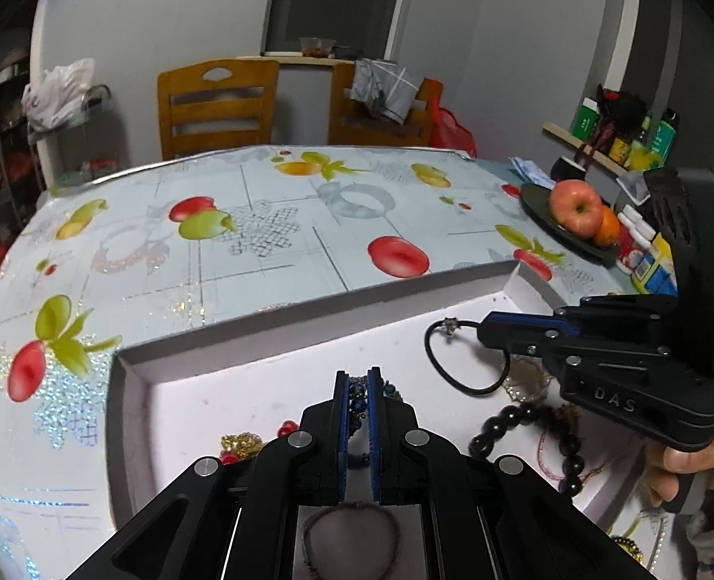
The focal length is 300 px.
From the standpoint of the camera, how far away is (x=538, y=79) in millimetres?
764

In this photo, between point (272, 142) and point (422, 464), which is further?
point (272, 142)

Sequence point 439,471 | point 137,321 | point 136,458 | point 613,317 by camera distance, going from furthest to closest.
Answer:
point 137,321 > point 613,317 > point 136,458 > point 439,471

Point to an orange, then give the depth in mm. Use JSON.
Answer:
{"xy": [607, 228], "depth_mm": 347}

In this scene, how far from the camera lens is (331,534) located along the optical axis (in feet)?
0.347

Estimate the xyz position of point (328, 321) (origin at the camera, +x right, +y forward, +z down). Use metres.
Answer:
(-0.017, 0.175, 0.018)

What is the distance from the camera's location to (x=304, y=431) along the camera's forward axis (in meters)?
0.080

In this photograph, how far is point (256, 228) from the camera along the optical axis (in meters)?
0.269

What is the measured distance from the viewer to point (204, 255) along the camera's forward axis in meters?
0.232

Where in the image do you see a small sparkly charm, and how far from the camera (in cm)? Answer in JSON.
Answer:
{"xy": [450, 326], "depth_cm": 20.1}

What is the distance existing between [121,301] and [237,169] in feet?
0.810

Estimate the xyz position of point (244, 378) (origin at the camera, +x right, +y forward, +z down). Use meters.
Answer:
(-0.064, 0.159, 0.049)

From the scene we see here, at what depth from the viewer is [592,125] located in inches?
25.60

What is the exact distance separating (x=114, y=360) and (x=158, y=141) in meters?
1.159

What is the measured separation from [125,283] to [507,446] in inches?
11.85

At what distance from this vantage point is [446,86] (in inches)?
44.57

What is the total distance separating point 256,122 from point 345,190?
2.624 feet

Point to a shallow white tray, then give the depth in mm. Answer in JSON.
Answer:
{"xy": [311, 320], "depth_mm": 168}

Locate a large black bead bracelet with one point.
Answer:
[508,424]

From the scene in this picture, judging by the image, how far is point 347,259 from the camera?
25.6cm

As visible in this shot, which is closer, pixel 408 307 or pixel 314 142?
pixel 408 307
